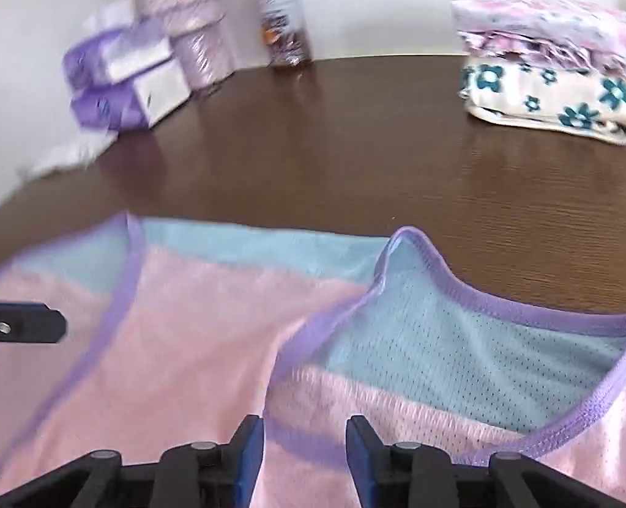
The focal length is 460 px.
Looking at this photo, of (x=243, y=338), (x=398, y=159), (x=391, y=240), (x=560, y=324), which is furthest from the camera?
(x=398, y=159)

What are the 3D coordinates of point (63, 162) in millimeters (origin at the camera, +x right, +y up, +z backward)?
(-331, 133, -541)

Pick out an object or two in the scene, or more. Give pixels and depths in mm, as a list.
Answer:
- dark wooden table (367,159): 358 mm
- purple neckline (606,391): 149 mm
- bottle (281,6): 566 mm

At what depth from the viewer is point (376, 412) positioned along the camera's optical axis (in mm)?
180

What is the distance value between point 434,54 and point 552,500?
24.77 inches

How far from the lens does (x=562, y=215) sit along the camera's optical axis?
0.260 metres

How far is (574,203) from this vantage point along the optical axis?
0.268m

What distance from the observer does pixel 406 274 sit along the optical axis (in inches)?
9.45

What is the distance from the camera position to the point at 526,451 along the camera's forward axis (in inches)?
5.73

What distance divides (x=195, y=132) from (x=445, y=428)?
435mm

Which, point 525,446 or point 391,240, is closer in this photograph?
point 525,446

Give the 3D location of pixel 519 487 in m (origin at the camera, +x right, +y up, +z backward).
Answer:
(0.037, -0.040, -0.068)

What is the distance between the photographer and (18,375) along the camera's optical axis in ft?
0.792

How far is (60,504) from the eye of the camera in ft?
0.217

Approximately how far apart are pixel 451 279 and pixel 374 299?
4.1 centimetres

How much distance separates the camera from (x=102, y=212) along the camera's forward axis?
1.305 feet

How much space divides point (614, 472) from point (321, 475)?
0.377 ft

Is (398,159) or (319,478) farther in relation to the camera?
(398,159)
